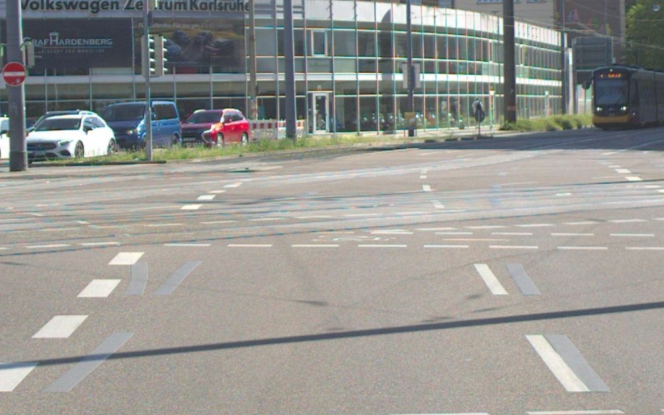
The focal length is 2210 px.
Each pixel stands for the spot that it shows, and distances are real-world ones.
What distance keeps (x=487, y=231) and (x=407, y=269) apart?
15.7 feet

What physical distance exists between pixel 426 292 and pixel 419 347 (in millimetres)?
3920

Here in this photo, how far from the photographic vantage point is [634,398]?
12.2 metres

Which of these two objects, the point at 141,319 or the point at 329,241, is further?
the point at 329,241

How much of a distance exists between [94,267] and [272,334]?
18.2 feet

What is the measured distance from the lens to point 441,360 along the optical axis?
1393 cm

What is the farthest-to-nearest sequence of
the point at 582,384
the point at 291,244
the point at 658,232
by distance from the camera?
the point at 658,232 → the point at 291,244 → the point at 582,384

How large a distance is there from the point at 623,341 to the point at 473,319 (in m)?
1.63

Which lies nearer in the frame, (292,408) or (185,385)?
(292,408)

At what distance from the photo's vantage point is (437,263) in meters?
21.3

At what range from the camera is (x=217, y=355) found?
14.2m

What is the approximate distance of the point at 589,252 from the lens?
22563mm

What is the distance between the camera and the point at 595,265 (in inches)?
832

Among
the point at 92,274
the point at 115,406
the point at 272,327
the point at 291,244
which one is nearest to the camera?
the point at 115,406

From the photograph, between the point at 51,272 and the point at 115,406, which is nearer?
the point at 115,406

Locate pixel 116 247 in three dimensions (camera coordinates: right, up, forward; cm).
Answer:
(-226, -42, 2315)

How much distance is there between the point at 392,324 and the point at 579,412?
475 cm

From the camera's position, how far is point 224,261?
21.4m

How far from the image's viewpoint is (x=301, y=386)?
12616mm

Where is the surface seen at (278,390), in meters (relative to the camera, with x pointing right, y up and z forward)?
(-0.30, -1.02, 12.50)

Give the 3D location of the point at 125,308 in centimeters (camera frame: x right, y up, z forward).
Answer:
(-162, -79, 1729)

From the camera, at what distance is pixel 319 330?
15.7 meters

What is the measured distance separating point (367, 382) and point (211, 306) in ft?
15.5
